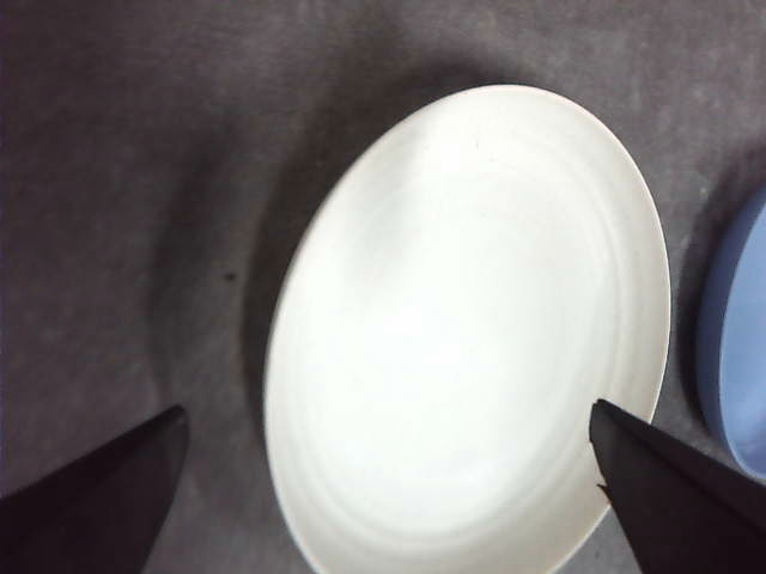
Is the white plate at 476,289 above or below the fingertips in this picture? Above
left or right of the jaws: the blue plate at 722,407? Right
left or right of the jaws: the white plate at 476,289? Right
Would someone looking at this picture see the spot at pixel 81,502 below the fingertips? Yes
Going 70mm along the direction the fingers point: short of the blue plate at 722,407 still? Yes
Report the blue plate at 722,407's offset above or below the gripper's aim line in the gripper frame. 100mm down
